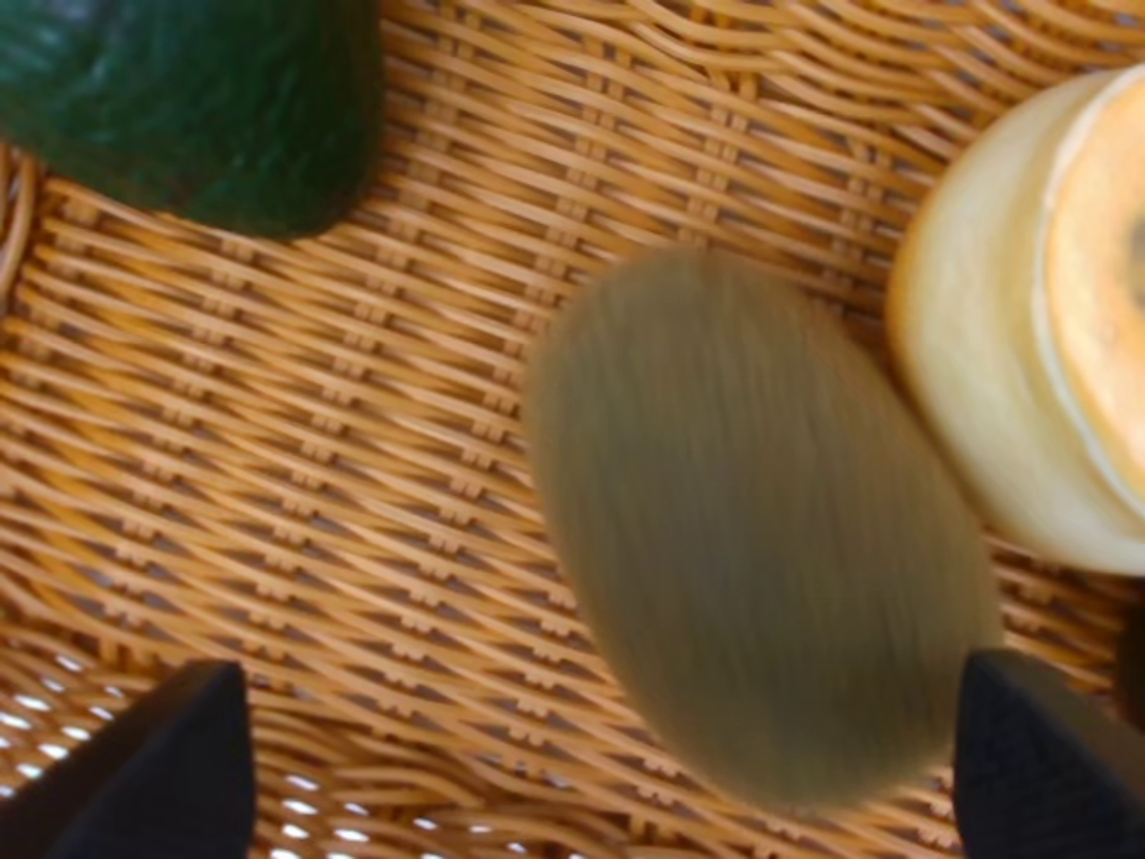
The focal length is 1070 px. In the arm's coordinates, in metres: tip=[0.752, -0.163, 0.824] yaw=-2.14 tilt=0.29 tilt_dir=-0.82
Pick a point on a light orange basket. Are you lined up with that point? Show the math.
Light orange basket: pixel (263, 469)
Spot straight below the gripper: (565, 573)
Gap right in the picture ≈ -0.051 m
Gap up in the picture ≈ 0.017 m
Picture right, in the arm's axes = (cos(yaw), sin(yaw)) = (cos(-2.14), sin(-2.14)) = (-0.539, -0.842)
Picture up, in the arm's axes = (-sin(yaw), cos(yaw)) = (0.842, -0.539)
Move = gap right · picture right + gap up · picture up = -0.051 · (-0.539, -0.842) + 0.017 · (0.842, -0.539) = (0.042, 0.034) m
Target = tip + move = (0.752, -0.163) + (0.042, 0.034) = (0.794, -0.129) m
Distance to move = √(0.042² + 0.034²) = 0.054 m
Lined up (within 0.02 m)? 0.054 ≥ 0.02, so no
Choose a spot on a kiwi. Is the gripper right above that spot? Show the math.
Kiwi: pixel (770, 544)
Spot straight below the gripper: (565, 573)
Gap right in the picture ≈ 0.021 m
Gap up in the picture ≈ 0.016 m
Picture right, in the arm's axes = (cos(yaw), sin(yaw)) = (cos(-2.14), sin(-2.14)) = (-0.539, -0.842)
Picture up, in the arm's axes = (-sin(yaw), cos(yaw)) = (0.842, -0.539)
Move = gap right · picture right + gap up · picture up = 0.021 · (-0.539, -0.842) + 0.016 · (0.842, -0.539) = (0.002, -0.026) m
Target = tip + move = (0.752, -0.163) + (0.002, -0.026) = (0.754, -0.189) m
Distance to move = √(0.002² + (-0.026)²) = 0.026 m
Lined up (within 0.02 m)? 0.026 ≥ 0.02, so no
